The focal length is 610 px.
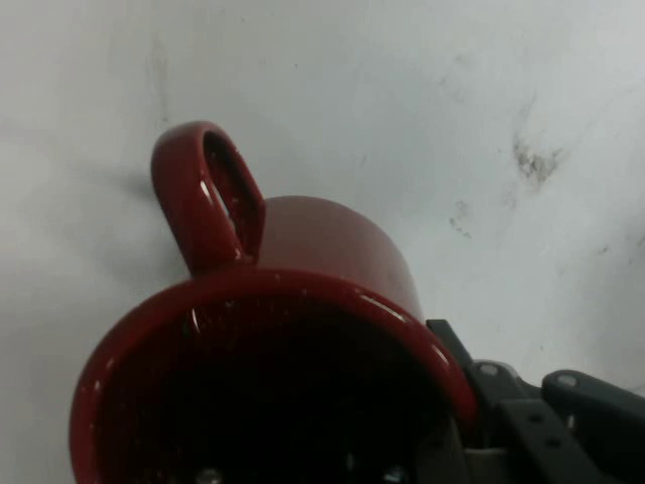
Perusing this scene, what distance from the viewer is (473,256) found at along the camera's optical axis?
9.91 inches

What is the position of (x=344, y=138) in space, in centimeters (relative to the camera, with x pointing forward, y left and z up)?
(24.6, -0.8, 4.2)

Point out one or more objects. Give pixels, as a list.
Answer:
- red mug (301, 303)

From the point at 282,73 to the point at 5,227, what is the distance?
0.13m

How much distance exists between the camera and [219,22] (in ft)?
0.79

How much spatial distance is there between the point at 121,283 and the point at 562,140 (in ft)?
0.62

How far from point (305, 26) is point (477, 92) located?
0.07 metres

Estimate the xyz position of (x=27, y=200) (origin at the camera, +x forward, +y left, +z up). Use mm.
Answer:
(248, 119, 17)

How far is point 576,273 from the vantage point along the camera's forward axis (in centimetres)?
25.3

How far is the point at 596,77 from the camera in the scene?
0.24 metres

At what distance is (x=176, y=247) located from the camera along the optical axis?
251 mm

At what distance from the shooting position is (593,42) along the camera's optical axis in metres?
0.24

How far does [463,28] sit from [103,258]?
0.561ft

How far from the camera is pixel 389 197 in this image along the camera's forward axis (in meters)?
0.25

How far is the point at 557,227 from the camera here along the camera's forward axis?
0.25 meters
